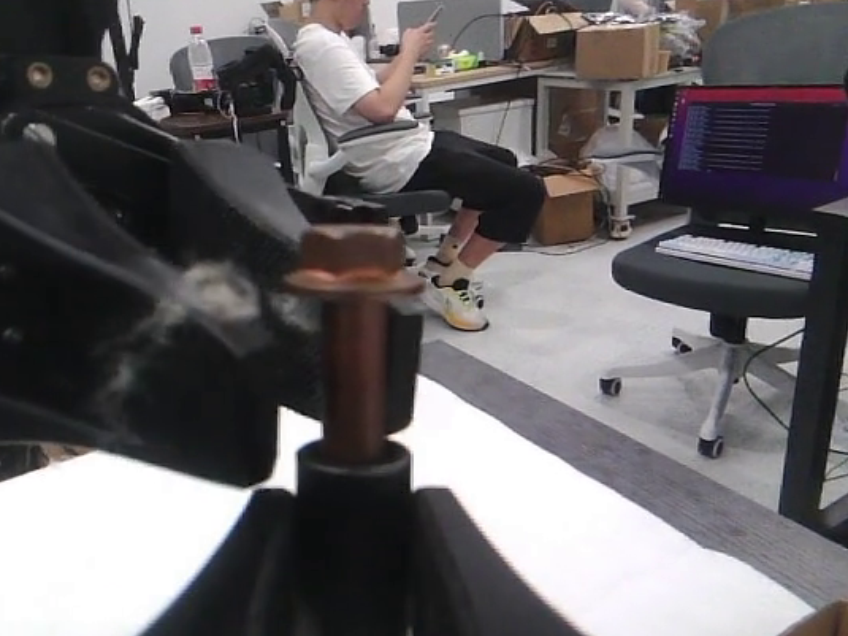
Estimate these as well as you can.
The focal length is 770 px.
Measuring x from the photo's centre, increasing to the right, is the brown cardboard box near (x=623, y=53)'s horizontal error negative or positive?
positive
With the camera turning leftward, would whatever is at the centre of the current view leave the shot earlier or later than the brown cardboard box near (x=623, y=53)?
later
